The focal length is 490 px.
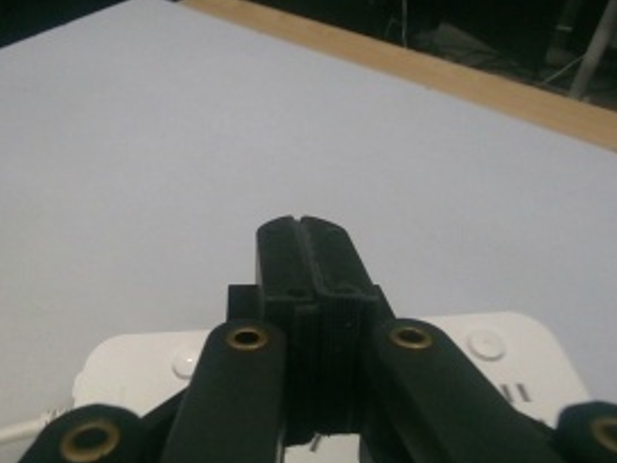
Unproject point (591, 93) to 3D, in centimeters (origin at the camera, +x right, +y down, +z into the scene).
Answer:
(85.6, -42.4, 161.9)

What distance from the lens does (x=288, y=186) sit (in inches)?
13.56

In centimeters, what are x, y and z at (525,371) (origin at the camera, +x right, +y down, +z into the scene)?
(8.8, 5.7, 21.4)

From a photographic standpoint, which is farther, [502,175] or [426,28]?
[426,28]

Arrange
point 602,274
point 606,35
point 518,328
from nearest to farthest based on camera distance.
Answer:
point 518,328 → point 602,274 → point 606,35

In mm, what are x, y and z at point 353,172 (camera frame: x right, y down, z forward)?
(31, -42, 359)

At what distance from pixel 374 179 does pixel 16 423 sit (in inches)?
10.28

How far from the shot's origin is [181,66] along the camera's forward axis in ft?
1.560

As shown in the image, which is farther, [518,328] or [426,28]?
[426,28]

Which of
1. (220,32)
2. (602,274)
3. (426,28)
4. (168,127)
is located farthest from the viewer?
(426,28)

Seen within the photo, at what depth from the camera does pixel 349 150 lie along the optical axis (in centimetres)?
37.9

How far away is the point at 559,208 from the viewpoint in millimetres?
340

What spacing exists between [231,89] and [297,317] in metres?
0.400

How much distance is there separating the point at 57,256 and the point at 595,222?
33.6cm

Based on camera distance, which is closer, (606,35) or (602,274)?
(602,274)

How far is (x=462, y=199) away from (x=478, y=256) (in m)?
0.052

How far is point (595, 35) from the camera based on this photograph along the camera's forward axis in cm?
155.4

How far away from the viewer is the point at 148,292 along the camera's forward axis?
0.270 meters

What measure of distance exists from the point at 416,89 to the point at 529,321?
10.82 inches

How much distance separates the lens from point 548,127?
431 millimetres

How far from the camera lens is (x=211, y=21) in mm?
565

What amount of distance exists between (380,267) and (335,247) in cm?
20.3

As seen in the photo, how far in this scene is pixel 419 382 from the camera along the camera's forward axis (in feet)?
0.210
